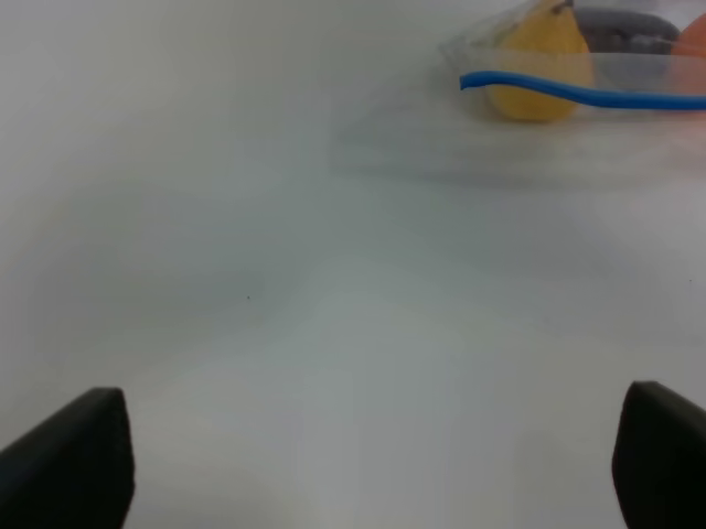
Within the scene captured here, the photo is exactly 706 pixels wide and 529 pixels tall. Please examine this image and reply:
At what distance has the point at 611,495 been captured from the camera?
0.951 ft

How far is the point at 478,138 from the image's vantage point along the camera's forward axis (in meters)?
0.438

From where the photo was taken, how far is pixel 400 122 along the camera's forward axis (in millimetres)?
449

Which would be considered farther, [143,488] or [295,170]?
[295,170]

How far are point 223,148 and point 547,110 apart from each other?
213 mm

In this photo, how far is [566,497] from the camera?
0.290 meters

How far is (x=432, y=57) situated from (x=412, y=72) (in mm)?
24

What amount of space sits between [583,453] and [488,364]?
58 millimetres

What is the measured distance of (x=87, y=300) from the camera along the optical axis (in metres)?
0.357

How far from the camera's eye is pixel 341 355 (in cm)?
33.5

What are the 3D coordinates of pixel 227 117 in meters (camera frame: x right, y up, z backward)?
(-0.083, 0.097, -0.453)

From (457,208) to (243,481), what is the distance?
0.198m

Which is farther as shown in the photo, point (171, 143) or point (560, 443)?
point (171, 143)

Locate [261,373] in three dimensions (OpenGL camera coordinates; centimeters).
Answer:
(-4.4, -5.5, -32.9)

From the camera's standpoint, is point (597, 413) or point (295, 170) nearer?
point (597, 413)

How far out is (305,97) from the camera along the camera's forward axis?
466 mm

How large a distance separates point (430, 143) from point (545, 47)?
9.2 cm

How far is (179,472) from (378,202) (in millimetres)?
190

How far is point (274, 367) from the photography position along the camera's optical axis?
1.084 feet

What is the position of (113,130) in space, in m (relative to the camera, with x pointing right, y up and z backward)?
(-0.157, 0.086, -0.445)

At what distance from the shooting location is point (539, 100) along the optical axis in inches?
17.20
